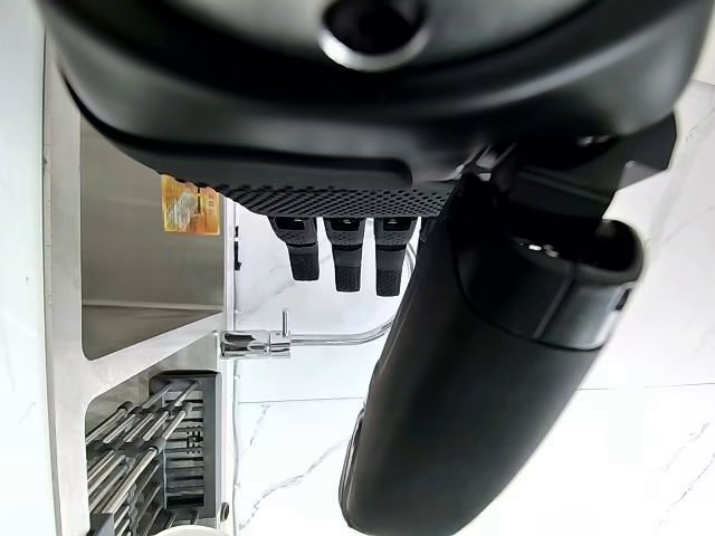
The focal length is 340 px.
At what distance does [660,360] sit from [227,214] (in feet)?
3.122

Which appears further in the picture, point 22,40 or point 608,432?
point 608,432

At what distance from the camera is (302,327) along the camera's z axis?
64.2 centimetres

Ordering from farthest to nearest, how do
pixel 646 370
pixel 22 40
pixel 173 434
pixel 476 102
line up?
pixel 646 370, pixel 173 434, pixel 22 40, pixel 476 102

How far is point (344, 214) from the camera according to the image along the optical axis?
0.328 feet

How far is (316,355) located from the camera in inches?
25.58

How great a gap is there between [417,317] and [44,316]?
5.89 inches

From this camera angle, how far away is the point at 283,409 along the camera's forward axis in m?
0.638

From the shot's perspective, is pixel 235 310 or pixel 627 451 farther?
pixel 627 451

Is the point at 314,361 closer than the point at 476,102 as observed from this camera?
No

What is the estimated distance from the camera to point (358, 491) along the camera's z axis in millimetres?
97

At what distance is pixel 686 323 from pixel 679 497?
1.431 ft

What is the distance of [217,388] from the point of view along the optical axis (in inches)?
18.70

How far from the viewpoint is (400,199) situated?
8.4 centimetres

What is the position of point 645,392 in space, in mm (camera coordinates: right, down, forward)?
(611, 248, 767)

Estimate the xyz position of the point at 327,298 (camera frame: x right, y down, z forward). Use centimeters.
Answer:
(-8.9, 3.2, 65.2)

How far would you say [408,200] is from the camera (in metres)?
0.085

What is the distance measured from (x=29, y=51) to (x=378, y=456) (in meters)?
0.177

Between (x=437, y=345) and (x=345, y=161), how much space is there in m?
0.040

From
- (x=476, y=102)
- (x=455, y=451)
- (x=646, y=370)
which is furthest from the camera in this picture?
(x=646, y=370)

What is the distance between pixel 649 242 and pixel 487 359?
0.893 meters

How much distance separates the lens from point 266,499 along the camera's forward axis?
63.6 centimetres

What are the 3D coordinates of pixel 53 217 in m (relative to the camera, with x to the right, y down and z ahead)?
(-0.126, -0.026, 0.132)
